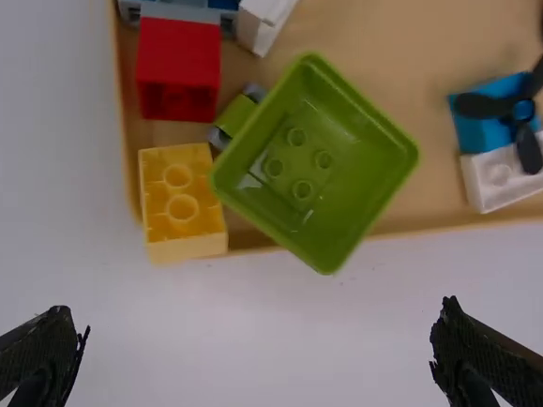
Report the depth value at the green tub. Report lengths in mm. No need to be exact.

That's 165 millimeters.

The green tub width? Report lengths in mm. No need to be exact.

63 millimeters or so.

Tell me the distance from the camera to the glossy yellow block. Report lengths in mm. No need to be exact.

About 153 millimeters.

Quick one: depth of the brown tray? Report lengths in mm. No need to be exact.

Roughly 190 millimeters from the viewpoint.

